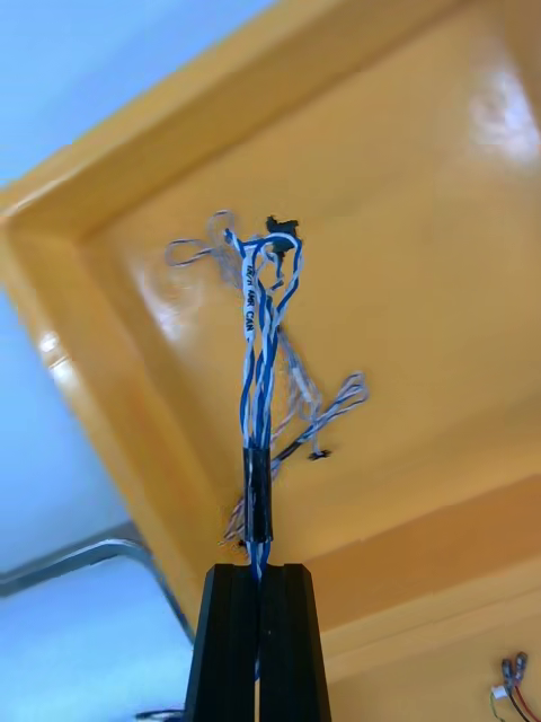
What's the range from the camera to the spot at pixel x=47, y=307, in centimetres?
Approx. 24.1cm
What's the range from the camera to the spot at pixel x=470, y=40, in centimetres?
Approx. 24.2cm
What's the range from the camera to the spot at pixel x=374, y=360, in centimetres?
Approx. 27.7cm
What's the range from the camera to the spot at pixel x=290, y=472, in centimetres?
Approx. 29.8cm
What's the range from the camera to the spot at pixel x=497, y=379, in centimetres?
Approx. 26.8cm
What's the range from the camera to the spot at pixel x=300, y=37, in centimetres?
Approx. 20.1cm
